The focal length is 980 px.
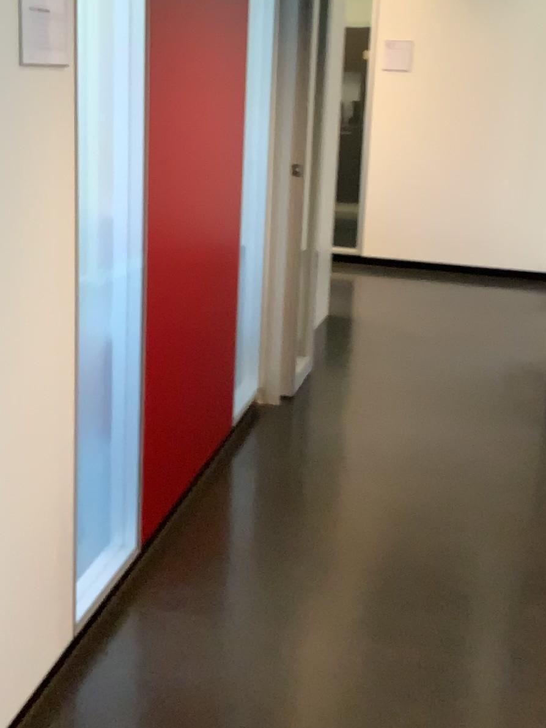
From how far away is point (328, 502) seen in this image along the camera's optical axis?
352 centimetres

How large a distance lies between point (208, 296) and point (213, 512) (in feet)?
2.44

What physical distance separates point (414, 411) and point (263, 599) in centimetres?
171

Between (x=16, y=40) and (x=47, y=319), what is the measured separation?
0.62 metres

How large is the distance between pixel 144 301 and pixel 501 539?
1.44m

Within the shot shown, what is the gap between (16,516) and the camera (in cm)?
218

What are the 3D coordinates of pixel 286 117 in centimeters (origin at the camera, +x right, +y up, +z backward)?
(6, 106, -415)

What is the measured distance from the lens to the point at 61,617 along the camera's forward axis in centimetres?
254

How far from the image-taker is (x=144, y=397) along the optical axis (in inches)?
116

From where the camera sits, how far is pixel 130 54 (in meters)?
2.61

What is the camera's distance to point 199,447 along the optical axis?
11.7 feet

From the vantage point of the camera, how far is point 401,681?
100 inches

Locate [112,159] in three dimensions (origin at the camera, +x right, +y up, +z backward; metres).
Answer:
(-0.43, 0.54, -2.59)

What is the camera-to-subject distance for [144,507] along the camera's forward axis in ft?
10.1

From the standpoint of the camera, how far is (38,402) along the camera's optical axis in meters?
2.20

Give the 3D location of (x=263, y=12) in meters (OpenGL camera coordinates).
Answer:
(-0.04, 1.41, -3.84)
